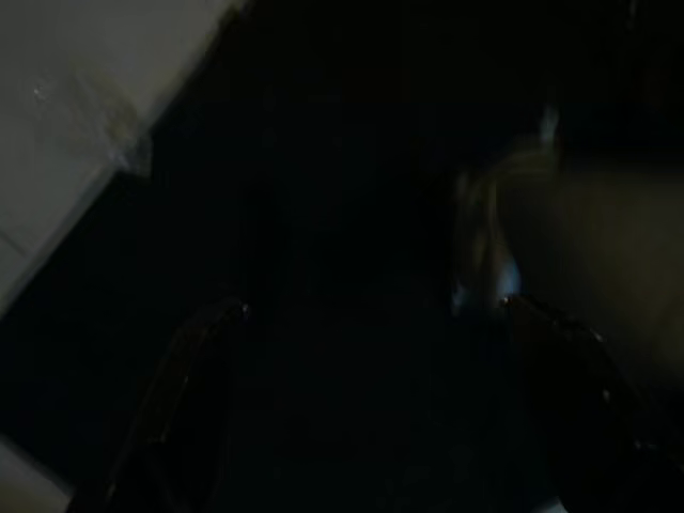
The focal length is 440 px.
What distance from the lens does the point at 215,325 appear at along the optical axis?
0.293 feet

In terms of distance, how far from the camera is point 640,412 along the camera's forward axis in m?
0.07

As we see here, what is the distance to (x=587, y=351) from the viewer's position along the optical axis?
0.08m

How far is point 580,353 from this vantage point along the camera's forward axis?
80 mm

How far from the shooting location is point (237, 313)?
99mm

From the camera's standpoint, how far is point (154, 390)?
0.07 m
